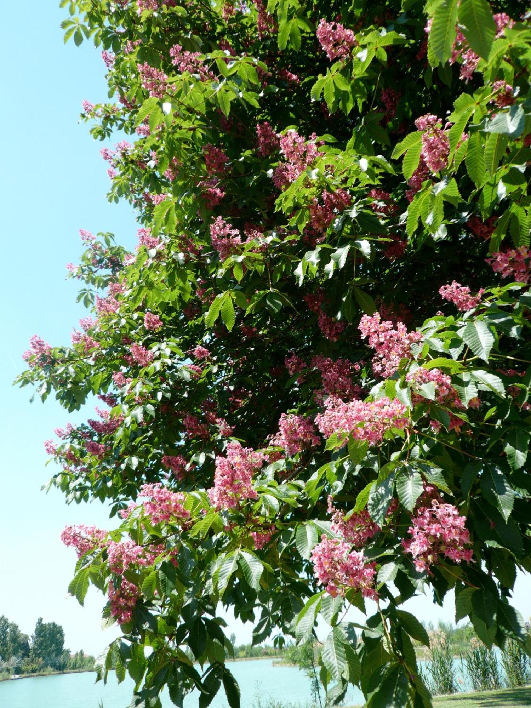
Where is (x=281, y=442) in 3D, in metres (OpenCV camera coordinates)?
(0.10, 0.55, 3.22)

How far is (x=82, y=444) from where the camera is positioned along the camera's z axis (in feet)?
18.5

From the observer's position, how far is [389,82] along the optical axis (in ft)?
11.7

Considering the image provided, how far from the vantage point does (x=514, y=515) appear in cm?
214

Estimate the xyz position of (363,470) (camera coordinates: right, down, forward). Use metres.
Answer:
(0.53, 0.63, 2.81)

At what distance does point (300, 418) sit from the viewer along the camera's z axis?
10.3ft

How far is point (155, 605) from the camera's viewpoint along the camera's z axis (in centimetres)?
295

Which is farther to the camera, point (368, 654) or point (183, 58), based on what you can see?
point (183, 58)

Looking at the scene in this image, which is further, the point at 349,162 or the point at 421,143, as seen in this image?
the point at 349,162

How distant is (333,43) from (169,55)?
1.75 metres

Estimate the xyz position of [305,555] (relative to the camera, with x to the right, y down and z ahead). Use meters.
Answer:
(0.18, 0.90, 2.31)

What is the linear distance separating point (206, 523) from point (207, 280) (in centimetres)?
255

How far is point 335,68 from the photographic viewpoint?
3.18m

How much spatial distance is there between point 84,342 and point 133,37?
310 centimetres

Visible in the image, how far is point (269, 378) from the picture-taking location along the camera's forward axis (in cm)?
491

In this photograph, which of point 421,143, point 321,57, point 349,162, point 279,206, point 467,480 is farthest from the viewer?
point 321,57

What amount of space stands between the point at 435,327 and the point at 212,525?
1435 mm

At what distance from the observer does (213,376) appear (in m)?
4.66

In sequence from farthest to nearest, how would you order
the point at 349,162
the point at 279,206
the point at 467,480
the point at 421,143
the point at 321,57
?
the point at 321,57, the point at 279,206, the point at 349,162, the point at 421,143, the point at 467,480

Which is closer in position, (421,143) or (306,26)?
(421,143)

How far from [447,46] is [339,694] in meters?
2.39

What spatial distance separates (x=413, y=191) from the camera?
294cm

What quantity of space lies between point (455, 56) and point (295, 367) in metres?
2.30
